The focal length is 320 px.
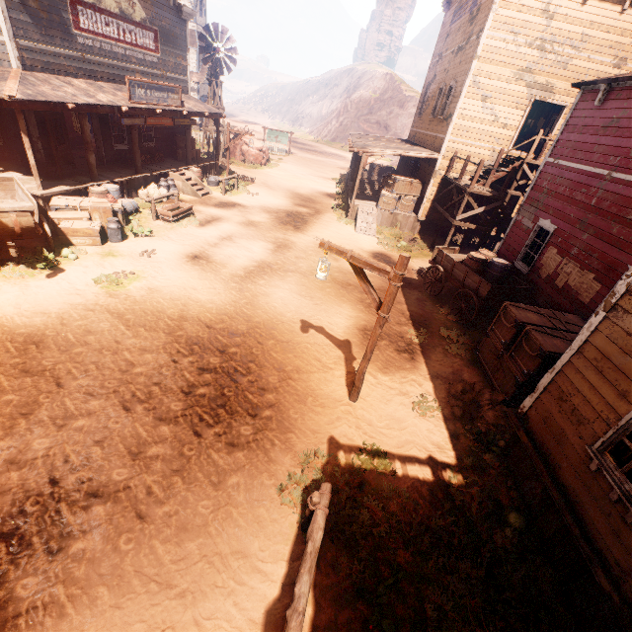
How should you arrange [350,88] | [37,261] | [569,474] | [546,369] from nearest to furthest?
[569,474] < [546,369] < [37,261] < [350,88]

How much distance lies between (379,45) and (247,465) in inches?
3926

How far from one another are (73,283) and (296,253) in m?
7.48

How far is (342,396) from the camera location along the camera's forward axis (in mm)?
6891

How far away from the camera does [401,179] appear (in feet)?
56.2

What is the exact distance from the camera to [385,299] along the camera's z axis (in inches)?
214

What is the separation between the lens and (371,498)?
504 centimetres

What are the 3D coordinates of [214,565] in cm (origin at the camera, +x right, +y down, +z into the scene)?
(-130, 321, 407)

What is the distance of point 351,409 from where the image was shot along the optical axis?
21.7 feet

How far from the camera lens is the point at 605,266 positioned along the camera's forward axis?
7.96 metres

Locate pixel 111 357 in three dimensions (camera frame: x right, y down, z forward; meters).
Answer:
(-4.28, 0.88, 6.61)

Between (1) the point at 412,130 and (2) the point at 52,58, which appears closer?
(2) the point at 52,58

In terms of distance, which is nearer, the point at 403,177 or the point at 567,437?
the point at 567,437

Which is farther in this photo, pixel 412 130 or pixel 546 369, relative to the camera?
pixel 412 130

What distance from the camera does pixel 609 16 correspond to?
513 inches

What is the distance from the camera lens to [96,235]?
10234 mm

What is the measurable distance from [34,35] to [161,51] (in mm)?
6766

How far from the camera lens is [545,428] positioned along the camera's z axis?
5.24m

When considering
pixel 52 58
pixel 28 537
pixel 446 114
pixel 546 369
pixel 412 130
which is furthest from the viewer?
pixel 412 130

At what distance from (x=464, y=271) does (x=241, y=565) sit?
9800 mm

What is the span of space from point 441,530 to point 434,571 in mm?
520

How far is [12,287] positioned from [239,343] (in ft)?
19.2

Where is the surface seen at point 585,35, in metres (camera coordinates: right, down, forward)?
(11.40, -11.91, 13.39)
